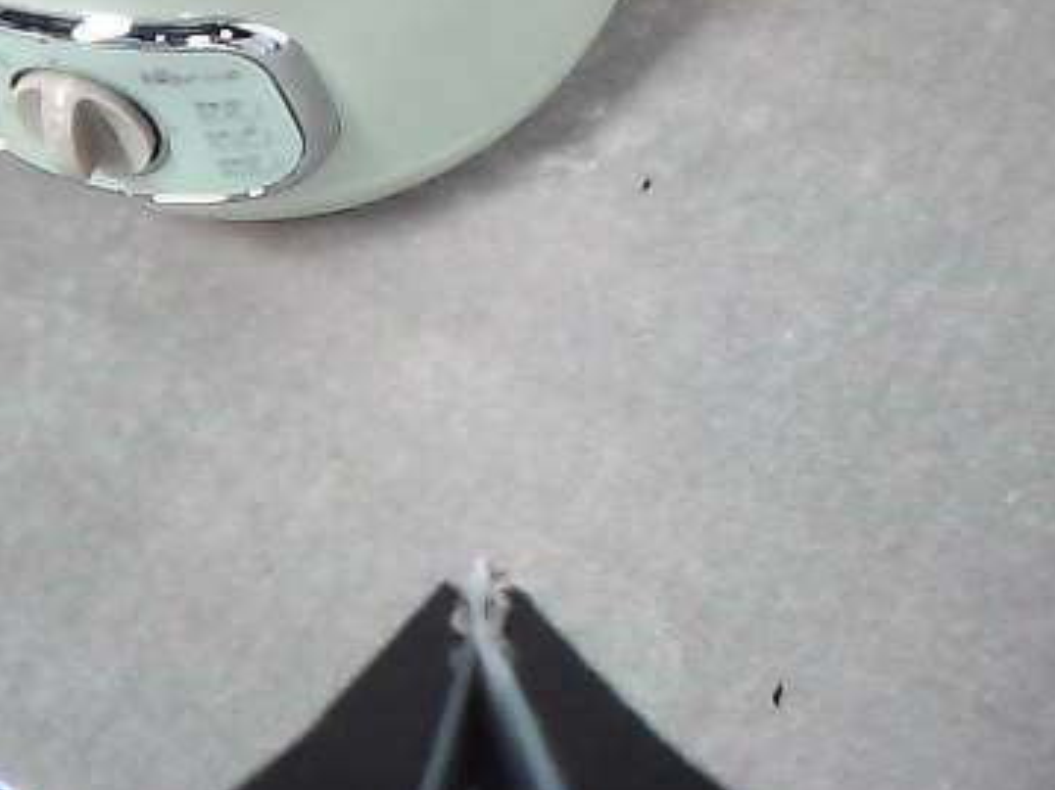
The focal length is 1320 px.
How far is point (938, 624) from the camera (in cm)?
36.2
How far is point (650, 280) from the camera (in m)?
0.414
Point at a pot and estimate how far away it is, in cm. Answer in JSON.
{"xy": [163, 22], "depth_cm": 32.5}
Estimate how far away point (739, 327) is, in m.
0.404
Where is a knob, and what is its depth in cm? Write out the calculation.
Pixel: (92, 133)
Edges: (13, 105), (158, 153)
Apparent span = sqrt((158 - 13)^2 + (153 - 105)^2) = 153 px
True span ≈ 4.0 cm
Depth = focal length * true span / apparent span = 1320 * 4.0 / 153 = 34.5 cm
